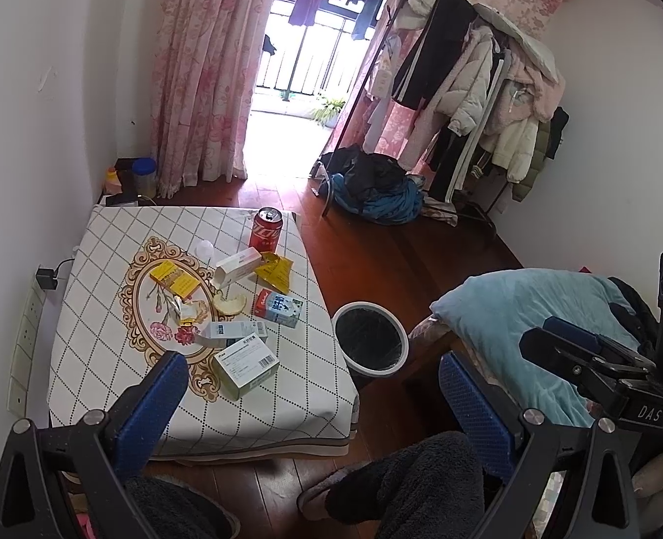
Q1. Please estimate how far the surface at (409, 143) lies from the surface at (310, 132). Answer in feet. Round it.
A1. Roughly 4 ft.

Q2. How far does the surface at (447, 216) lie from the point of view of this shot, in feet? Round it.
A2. Roughly 7 ft.

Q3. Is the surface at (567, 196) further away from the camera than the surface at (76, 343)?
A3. Yes.

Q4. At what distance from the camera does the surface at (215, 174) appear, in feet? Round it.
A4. Roughly 5 ft.

